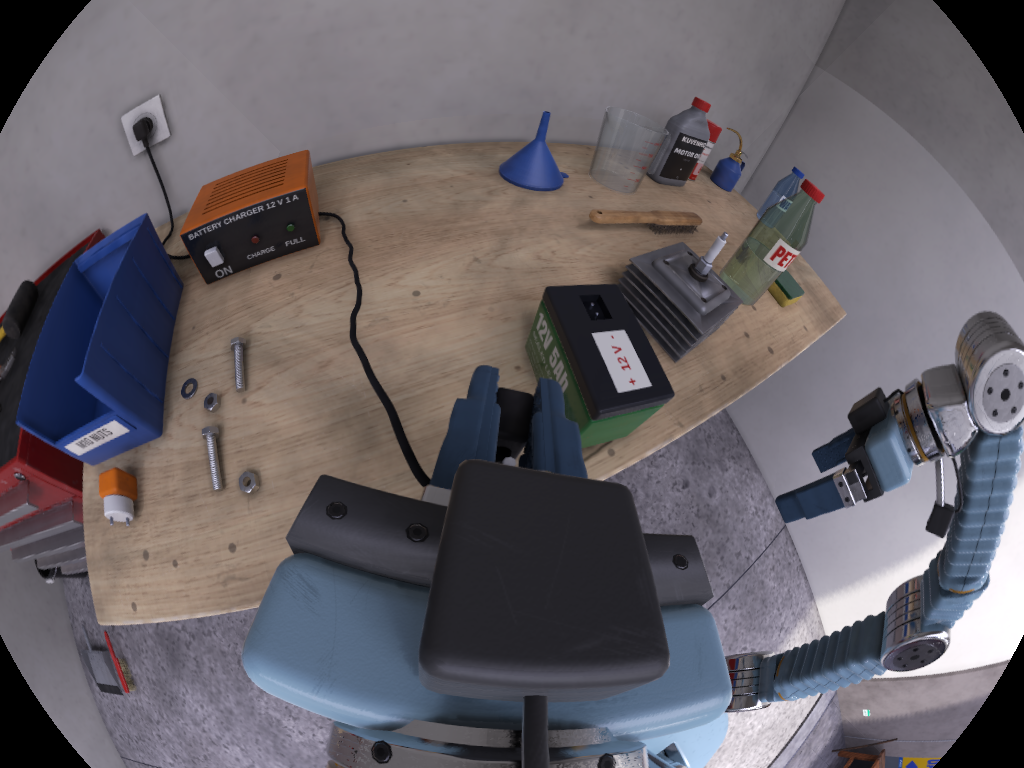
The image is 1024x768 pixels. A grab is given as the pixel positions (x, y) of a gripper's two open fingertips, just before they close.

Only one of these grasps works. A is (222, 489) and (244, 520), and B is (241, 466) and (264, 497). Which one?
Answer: B

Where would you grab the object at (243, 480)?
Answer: [[243, 505], [259, 463]]

